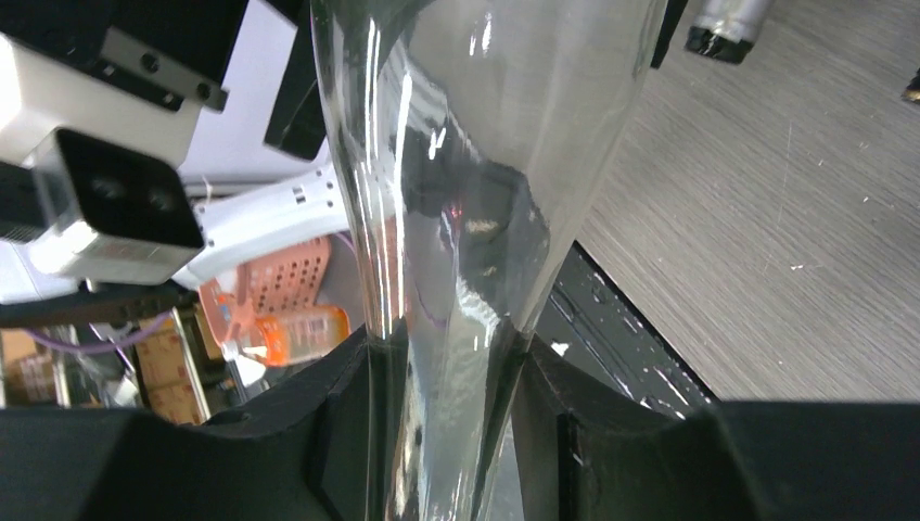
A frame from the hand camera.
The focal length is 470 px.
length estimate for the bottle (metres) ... 0.199
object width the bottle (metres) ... 0.082
